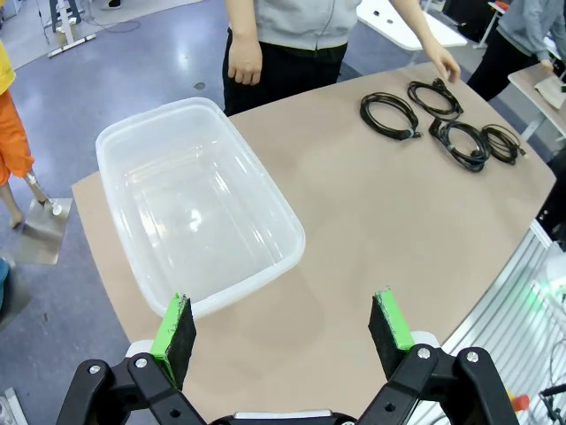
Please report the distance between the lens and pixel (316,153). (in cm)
63.4cm.

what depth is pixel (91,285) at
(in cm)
126.7cm.

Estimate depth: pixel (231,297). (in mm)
356mm.

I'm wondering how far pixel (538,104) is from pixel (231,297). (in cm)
153.6cm.

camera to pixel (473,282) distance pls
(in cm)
53.2cm.

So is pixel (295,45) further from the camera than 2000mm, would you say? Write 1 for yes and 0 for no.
0

